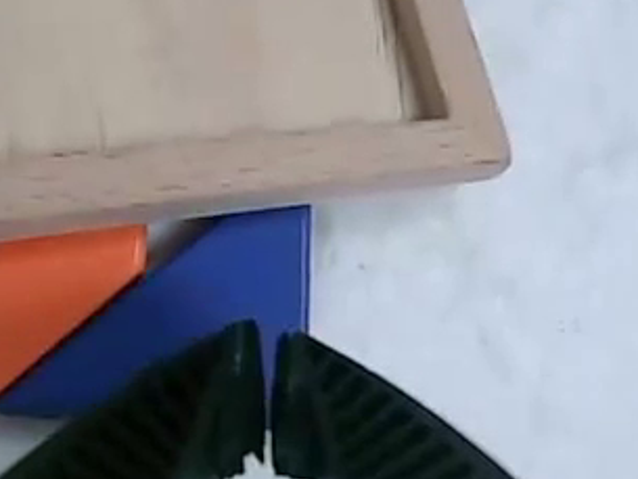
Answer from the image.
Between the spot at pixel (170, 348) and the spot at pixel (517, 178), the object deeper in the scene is the spot at pixel (517, 178).
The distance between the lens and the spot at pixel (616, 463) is 16 centimetres.
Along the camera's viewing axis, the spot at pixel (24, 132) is 15 centimetres out.
